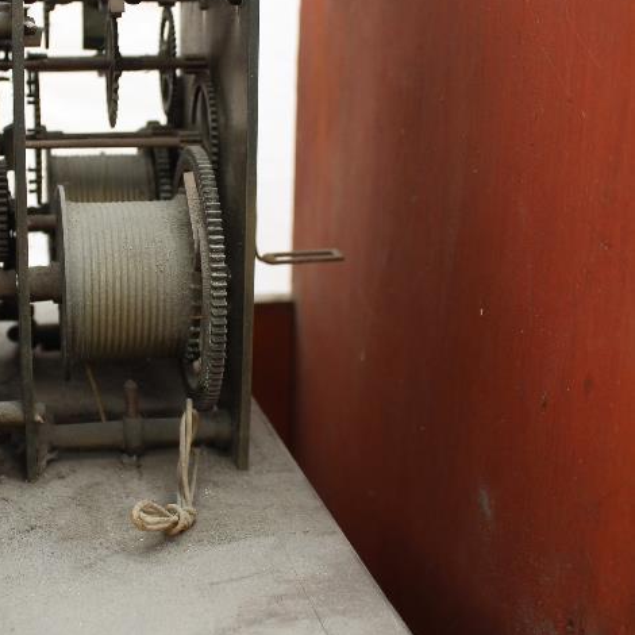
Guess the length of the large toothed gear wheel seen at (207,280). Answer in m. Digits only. 0.085
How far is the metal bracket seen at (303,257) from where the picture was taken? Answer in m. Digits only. 0.665
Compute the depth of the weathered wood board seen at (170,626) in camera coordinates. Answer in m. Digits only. 0.507
